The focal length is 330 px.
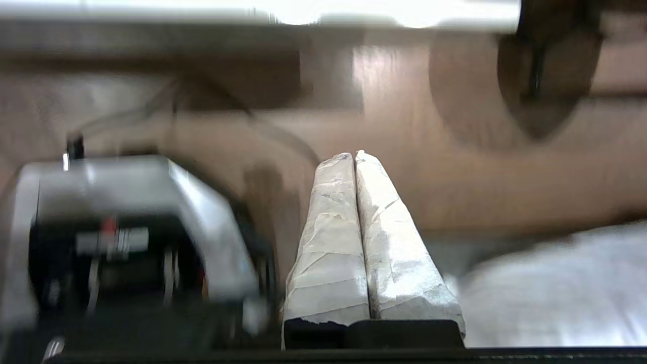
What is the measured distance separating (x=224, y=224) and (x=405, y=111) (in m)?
0.552

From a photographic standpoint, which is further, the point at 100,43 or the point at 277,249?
the point at 277,249

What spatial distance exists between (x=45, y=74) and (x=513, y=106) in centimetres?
119.8

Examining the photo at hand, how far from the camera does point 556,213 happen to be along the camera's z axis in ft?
3.438

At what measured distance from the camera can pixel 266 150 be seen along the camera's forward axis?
86.4 cm

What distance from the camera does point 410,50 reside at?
2.780 ft

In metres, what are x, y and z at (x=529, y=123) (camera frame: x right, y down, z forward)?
(0.599, -0.179, 0.954)

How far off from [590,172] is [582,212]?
0.132 meters

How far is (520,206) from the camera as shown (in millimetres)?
1021

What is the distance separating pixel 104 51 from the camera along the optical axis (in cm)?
75.3

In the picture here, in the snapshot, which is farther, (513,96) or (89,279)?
(513,96)

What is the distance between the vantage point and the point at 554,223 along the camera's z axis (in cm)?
105.8

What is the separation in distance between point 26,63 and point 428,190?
3.436 ft

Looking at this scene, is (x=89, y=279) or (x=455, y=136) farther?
(x=455, y=136)

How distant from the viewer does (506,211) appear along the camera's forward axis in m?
1.019

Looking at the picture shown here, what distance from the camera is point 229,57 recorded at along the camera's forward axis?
792 mm

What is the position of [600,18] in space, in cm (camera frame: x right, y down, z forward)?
(76.3, -46.1, 90.4)

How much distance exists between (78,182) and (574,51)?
125.5 cm

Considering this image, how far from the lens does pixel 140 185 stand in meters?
0.605

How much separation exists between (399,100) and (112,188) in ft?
2.274

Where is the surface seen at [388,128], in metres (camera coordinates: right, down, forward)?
(0.173, -0.151, 0.895)
